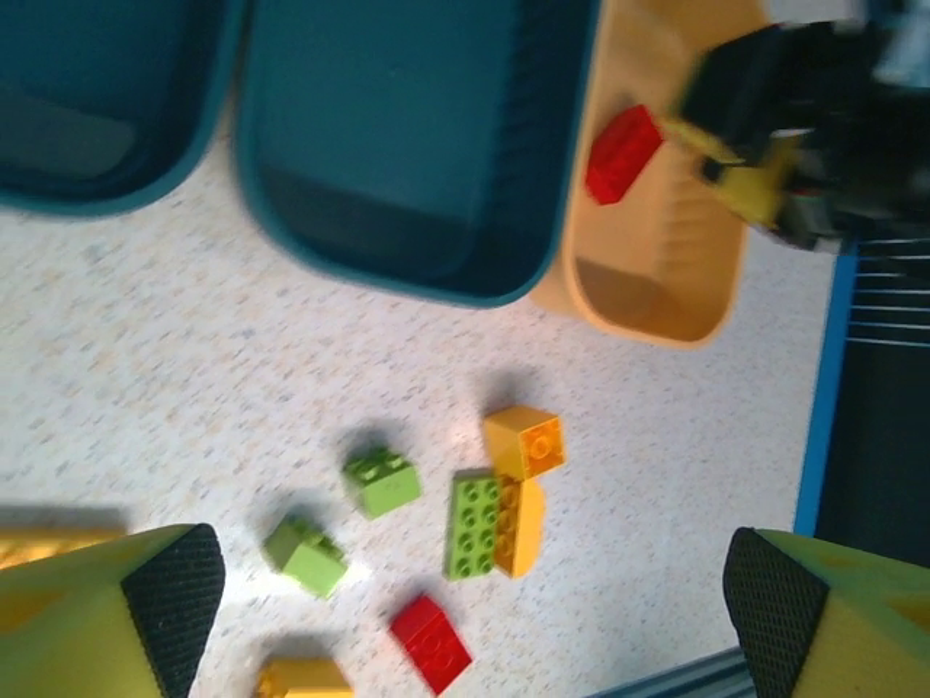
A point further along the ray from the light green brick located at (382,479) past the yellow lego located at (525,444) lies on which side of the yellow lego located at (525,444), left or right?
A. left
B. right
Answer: B
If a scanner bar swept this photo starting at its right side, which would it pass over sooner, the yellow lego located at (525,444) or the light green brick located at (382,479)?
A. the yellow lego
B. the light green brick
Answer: A
